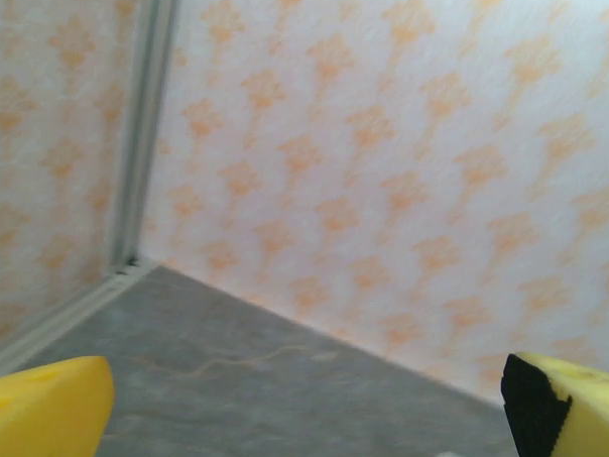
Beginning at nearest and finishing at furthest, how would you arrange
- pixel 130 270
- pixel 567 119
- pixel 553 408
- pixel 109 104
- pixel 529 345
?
pixel 553 408 < pixel 567 119 < pixel 109 104 < pixel 529 345 < pixel 130 270

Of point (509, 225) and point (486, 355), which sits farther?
point (486, 355)

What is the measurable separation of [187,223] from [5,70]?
298mm

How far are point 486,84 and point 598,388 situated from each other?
0.456 metres

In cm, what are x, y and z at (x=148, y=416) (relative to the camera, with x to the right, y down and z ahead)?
(-14.6, 17.6, 36.7)

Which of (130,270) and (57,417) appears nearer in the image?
(57,417)

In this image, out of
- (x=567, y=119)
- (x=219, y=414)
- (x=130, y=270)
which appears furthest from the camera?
(x=130, y=270)

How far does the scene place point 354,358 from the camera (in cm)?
53.8

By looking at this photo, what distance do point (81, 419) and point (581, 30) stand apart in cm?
53.9

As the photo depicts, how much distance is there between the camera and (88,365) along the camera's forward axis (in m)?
0.086

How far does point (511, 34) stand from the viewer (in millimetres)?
433

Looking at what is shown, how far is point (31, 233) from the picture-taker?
0.437 m

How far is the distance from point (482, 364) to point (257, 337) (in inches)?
12.50

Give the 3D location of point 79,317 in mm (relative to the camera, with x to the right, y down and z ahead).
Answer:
(-260, 102, 451)

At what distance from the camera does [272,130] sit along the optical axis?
0.523 m

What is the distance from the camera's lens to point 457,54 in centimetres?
45.0

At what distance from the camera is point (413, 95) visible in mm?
473

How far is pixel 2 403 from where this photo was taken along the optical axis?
0.071 m

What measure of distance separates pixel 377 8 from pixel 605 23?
23.6cm

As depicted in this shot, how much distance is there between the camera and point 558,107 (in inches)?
17.48

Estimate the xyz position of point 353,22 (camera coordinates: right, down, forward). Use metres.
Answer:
(0.057, -0.241, 0.463)

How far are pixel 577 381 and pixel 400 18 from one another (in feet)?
1.532

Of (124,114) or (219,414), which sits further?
(124,114)
